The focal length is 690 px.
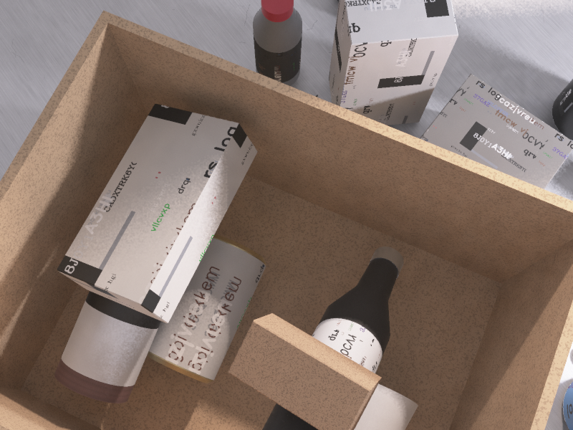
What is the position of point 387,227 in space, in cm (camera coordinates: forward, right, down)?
(67.3, 10.0, 1.2)

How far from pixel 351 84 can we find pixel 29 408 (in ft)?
1.295

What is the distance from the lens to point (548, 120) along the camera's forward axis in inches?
28.98

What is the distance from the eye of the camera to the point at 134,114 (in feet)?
2.094

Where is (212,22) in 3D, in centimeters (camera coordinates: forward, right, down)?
(76.9, -8.3, -21.6)

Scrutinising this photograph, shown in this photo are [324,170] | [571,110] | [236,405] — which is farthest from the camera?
[571,110]

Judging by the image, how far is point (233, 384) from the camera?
2.138 ft

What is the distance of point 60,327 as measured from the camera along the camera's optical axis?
666 millimetres

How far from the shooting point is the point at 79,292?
2.219 feet

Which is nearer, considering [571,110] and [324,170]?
[324,170]

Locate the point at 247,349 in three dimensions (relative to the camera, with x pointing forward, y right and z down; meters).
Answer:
(0.480, -0.027, 0.094)

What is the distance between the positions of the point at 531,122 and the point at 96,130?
15.42 inches

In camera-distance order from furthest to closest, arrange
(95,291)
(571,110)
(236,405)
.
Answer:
(571,110), (236,405), (95,291)

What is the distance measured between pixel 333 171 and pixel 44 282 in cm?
27.1

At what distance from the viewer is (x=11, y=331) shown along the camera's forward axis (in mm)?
578

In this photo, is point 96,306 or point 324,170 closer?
point 96,306

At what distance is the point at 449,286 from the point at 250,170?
0.755 ft

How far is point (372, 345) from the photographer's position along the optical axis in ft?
1.814

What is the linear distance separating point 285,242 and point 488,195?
24.2 centimetres

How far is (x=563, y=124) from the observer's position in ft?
2.346

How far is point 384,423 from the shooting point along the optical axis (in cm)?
57.5

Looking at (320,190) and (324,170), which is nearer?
(324,170)
